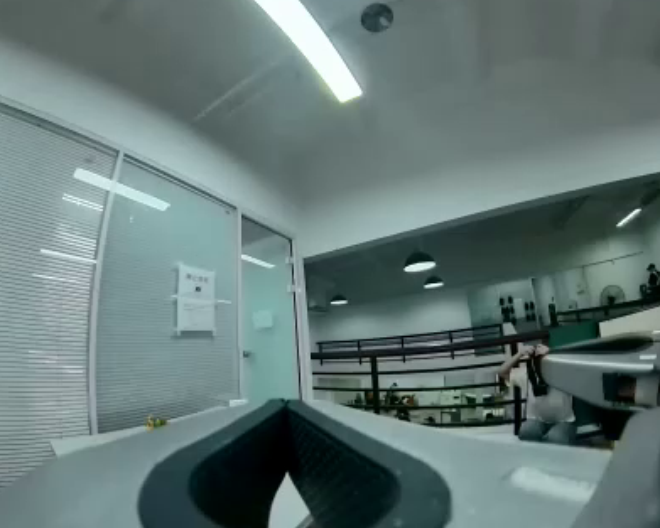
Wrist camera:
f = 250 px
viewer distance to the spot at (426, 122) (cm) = 259
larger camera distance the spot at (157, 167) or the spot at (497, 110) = spot at (497, 110)
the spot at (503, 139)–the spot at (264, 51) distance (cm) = 233
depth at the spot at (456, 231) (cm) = 539
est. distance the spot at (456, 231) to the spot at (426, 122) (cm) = 335
